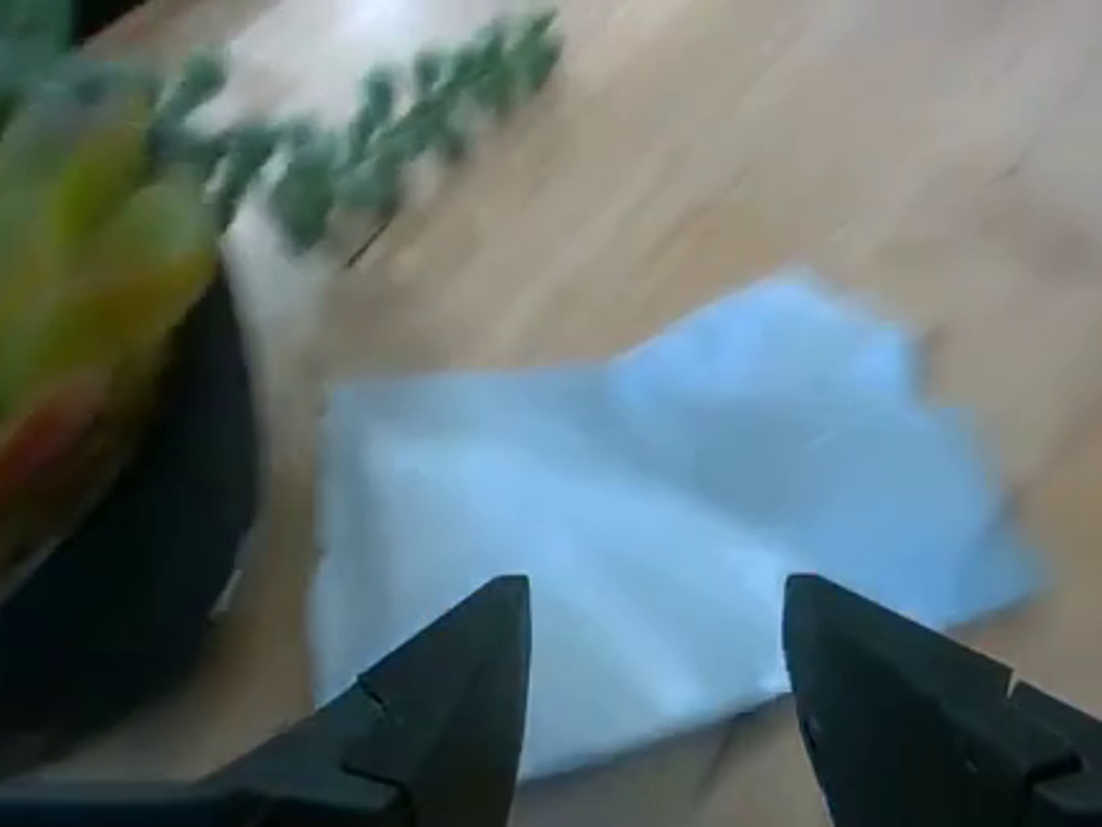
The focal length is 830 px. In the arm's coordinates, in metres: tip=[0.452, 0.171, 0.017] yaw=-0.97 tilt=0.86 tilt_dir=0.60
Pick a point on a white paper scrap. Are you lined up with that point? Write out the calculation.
White paper scrap: pixel (647, 520)
Where the gripper would land if lowered vertically: (652, 616)
Offset right in the picture: about 0.000 m
Offset up in the picture: about 0.014 m
Picture right, in the arm's axes = (cos(yaw), sin(yaw)) = (cos(-0.97), sin(-0.97)) = (0.565, -0.825)
Picture up, in the arm's axes = (-sin(yaw), cos(yaw)) = (0.825, 0.565)
Move = offset right * picture right + offset up * picture up = 0.000 * (0.565, -0.825) + 0.014 * (0.825, 0.565) = (0.012, 0.008) m
Goal = tip + move = (0.452, 0.171) + (0.012, 0.008) = (0.464, 0.179) m
Length of the move = sqrt(0.012^2 + 0.008^2) = 0.014 m
Lined up (within 0.02 m)? 0.014 < 0.02, so yes
